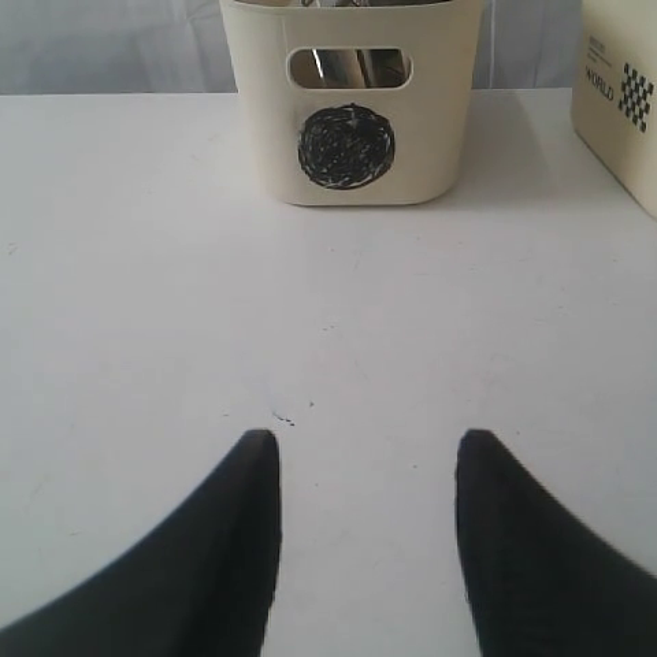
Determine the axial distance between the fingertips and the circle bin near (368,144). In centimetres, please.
Approx. 36 centimetres

